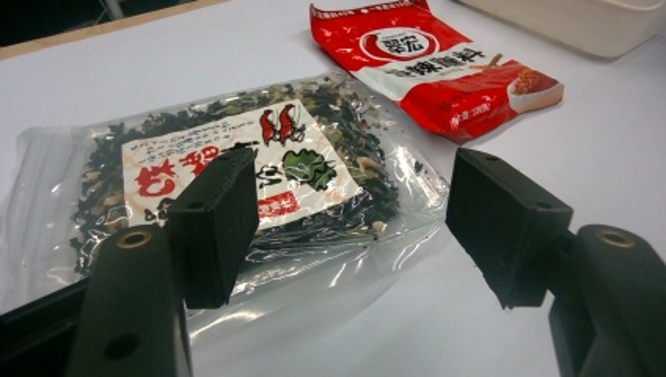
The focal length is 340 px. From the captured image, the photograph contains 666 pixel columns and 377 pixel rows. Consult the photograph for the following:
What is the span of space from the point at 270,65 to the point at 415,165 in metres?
0.18

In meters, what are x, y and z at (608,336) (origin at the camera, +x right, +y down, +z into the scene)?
(0.044, 0.024, 0.054)

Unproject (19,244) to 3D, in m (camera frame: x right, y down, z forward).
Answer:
(-0.162, 0.029, 0.175)

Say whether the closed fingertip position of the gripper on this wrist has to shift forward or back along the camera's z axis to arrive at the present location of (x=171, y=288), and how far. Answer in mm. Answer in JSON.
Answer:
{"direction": "back", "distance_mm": 48}

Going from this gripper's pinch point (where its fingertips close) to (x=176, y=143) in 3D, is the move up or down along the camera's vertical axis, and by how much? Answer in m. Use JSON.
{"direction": "up", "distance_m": 0.024}

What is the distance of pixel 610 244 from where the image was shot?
0.07m

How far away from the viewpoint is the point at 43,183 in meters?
0.20

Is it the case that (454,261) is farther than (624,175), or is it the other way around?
(624,175)

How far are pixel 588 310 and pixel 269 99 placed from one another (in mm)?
229

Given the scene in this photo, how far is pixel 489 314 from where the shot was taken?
16.9cm

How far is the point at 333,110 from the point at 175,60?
18.1 centimetres

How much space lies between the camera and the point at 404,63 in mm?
315

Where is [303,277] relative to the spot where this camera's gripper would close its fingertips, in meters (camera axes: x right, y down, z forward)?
(-0.019, 0.047, 0.057)

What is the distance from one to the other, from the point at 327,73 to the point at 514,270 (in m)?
0.27

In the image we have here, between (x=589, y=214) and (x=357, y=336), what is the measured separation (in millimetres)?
167

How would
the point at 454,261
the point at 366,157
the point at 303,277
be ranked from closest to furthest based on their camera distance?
1. the point at 303,277
2. the point at 454,261
3. the point at 366,157

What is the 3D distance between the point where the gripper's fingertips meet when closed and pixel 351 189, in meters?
0.08

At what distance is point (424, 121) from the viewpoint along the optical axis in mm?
243

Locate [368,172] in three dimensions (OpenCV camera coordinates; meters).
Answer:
(0.021, -0.010, 0.203)

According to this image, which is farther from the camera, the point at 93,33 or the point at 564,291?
the point at 93,33

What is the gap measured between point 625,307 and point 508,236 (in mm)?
29

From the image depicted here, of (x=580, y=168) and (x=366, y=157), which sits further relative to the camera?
(x=580, y=168)

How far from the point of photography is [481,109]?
244 millimetres

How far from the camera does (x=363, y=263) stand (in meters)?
0.18

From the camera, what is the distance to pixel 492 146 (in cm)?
25.0

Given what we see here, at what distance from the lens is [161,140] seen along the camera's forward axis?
0.22 m

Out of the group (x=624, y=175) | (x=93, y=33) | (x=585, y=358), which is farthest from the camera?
(x=93, y=33)
